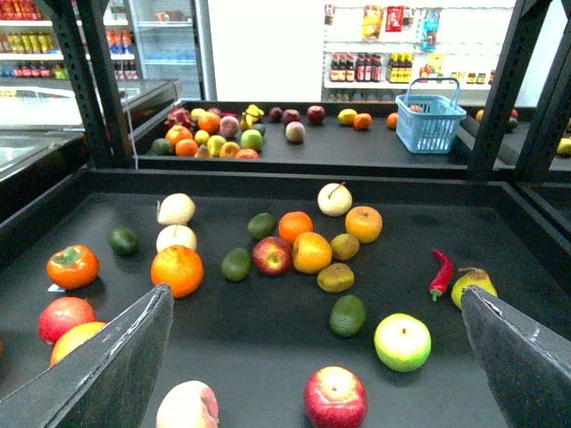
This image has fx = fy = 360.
The point at column 102, row 128 and the red apple at column 269, row 255 sit about 0.662 meters from each other.
The camera is separated from the red apple at column 269, row 255 by 0.712 meters.
A straight line from the point at column 110, row 396 to the point at column 272, row 401 would be 0.492 meters long.
The actual distance between the point at column 86, row 414 and the point at column 108, row 75 is close to 1.072 meters.
The point at column 507, row 401 and the point at column 525, row 53 sit about 1.000 meters from each other.
Between the point at column 525, row 53 and the point at column 110, row 396, the nearer to the camera turns out to be the point at column 110, row 396.
